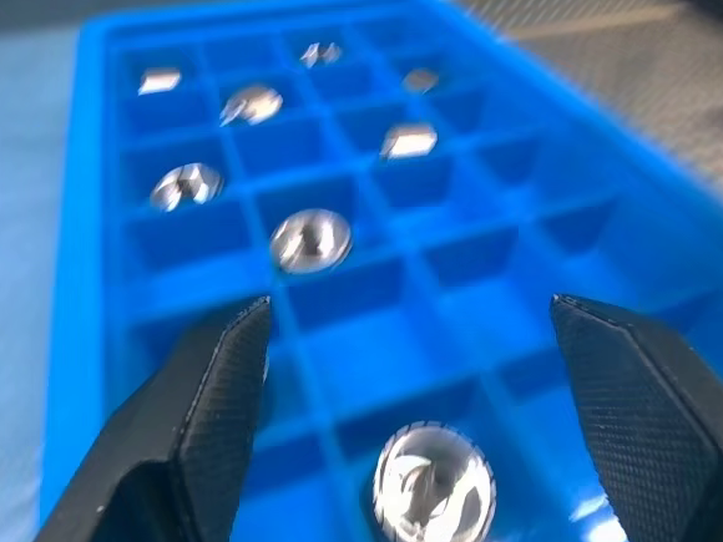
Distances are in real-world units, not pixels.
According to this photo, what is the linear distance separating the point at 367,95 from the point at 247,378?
0.261 metres

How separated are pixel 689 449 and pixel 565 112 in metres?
0.209

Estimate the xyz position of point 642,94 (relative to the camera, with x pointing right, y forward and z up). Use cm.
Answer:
(20.7, 35.6, 13.1)

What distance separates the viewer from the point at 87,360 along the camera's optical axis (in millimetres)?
126

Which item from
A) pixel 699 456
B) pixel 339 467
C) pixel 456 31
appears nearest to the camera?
pixel 699 456

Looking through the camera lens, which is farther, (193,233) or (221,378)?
(193,233)

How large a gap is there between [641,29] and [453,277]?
0.396m

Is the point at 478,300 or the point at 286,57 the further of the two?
the point at 286,57

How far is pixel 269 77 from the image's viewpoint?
11.45 inches

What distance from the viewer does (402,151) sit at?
245 mm

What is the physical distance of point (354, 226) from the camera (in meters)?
0.233

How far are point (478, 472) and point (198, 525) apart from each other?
97 mm

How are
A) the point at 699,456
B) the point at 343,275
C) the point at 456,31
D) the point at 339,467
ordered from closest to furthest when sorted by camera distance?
the point at 699,456
the point at 339,467
the point at 343,275
the point at 456,31

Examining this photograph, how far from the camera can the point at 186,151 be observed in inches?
9.62

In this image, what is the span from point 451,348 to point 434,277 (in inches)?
1.53

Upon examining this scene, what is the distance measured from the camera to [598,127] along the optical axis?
0.222 m

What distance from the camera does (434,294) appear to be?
0.178 m

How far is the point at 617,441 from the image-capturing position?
7.9 cm

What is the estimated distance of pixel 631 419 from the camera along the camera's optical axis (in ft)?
0.245

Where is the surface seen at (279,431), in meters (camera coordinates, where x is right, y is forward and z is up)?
(-0.023, 0.139, -0.046)

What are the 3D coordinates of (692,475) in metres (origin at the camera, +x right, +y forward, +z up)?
(0.043, 0.062, -0.026)

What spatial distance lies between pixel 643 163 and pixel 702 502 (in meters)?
0.179

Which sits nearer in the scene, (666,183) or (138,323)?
(138,323)
